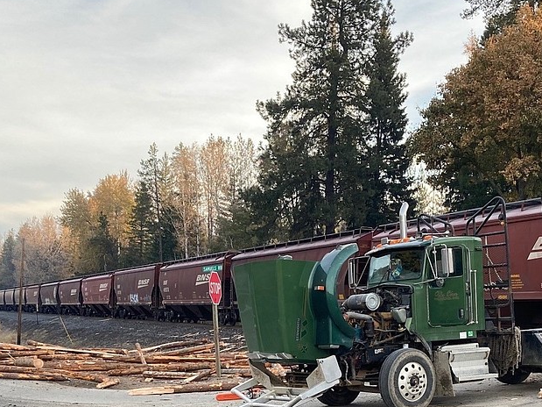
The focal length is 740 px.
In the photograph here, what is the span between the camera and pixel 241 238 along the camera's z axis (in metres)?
55.8

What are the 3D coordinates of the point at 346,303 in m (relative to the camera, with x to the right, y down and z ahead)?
(1.08, 1.44, 10.64)

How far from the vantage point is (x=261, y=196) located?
4878cm

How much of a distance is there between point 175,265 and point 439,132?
15.4 meters

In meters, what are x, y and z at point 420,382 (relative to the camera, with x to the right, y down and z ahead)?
(2.10, 2.50, 10.32)

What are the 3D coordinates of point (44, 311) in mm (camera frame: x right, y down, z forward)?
(-22433, 10713, 73845)

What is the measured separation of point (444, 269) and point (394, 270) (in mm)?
786

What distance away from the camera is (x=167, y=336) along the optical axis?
32868 millimetres

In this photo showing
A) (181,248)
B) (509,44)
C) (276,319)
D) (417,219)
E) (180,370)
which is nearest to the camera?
(276,319)

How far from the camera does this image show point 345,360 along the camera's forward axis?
1074cm

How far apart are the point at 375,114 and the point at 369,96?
1209 mm

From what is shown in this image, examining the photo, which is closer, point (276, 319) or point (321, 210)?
point (276, 319)

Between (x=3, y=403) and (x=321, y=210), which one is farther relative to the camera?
(x=321, y=210)

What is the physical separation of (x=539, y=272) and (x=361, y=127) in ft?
106

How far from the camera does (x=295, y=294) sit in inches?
408

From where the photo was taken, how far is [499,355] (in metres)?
11.6

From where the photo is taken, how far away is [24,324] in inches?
2396

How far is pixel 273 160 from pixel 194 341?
23635mm

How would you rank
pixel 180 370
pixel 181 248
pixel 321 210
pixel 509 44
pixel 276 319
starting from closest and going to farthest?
1. pixel 276 319
2. pixel 180 370
3. pixel 509 44
4. pixel 321 210
5. pixel 181 248

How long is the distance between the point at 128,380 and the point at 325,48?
37196mm

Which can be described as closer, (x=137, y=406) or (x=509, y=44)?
(x=137, y=406)

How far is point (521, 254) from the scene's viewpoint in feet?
58.8

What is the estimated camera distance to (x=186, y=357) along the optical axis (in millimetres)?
19775
